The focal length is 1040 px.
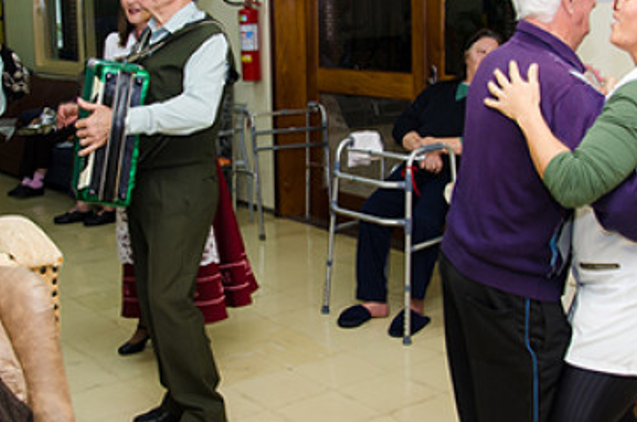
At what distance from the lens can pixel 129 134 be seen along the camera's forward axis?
10.3ft

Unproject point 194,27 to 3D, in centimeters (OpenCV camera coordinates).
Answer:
(-39, -58, 325)

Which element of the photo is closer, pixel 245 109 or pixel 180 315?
pixel 180 315

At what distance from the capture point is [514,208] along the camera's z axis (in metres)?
2.23

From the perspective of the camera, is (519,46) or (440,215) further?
(440,215)

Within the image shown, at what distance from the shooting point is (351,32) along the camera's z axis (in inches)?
252

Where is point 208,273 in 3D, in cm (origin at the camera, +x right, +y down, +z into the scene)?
(-42, 24, 395)

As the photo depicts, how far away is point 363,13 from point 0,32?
5198 millimetres

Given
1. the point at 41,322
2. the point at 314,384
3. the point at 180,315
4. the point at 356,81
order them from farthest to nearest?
the point at 356,81, the point at 314,384, the point at 180,315, the point at 41,322

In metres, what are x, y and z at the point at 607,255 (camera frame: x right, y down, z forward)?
(0.61, 0.09, 2.22)

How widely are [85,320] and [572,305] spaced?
117 inches

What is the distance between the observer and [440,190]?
4.68 metres

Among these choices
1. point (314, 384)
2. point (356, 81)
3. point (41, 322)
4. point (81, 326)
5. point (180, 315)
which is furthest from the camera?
point (356, 81)

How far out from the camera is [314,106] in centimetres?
645

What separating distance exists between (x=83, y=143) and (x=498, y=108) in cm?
146

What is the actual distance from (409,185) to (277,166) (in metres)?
2.62

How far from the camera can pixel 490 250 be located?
2.28 metres

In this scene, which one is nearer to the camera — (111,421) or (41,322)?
(41,322)

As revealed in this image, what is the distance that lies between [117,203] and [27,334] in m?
1.03

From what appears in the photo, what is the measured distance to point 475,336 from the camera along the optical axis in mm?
2360

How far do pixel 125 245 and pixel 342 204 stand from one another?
2.60m

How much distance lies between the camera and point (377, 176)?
6295 millimetres

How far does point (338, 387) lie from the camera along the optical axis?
390 cm
